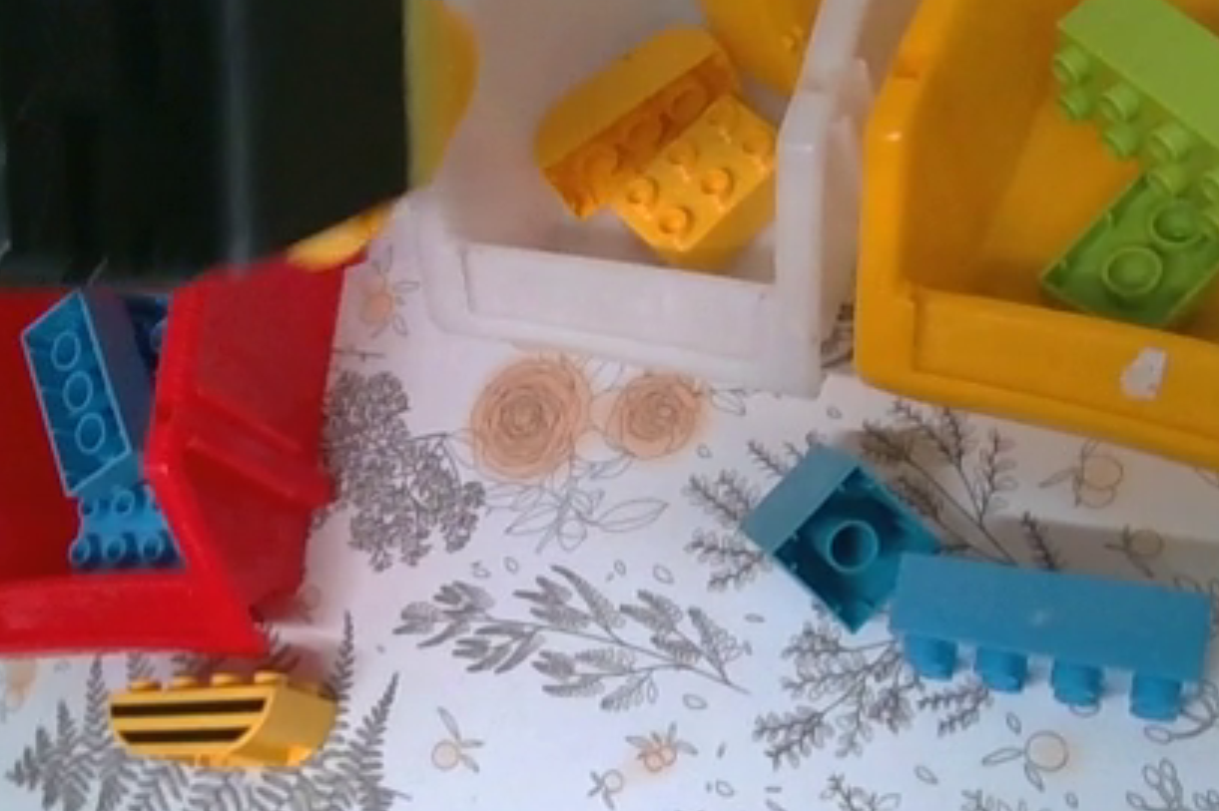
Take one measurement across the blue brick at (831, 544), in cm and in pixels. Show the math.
Physical span ≈ 3.1 cm
Edges: (799, 579), (885, 488)
Span in pixels = √((885 − 799)² + (579 − 488)²) = 125 px
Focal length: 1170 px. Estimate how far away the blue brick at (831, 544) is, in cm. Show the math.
Depth = focal length × physical span / span in pixels = 1170 × 3.1 / 125 = 29.0 cm
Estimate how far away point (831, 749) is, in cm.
29.1
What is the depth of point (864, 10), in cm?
26.6
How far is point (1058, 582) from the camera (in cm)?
25.2
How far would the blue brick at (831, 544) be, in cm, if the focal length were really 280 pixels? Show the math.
Depth = focal length × physical span / span in pixels = 280 × 3.1 / 125 = 6.9 cm
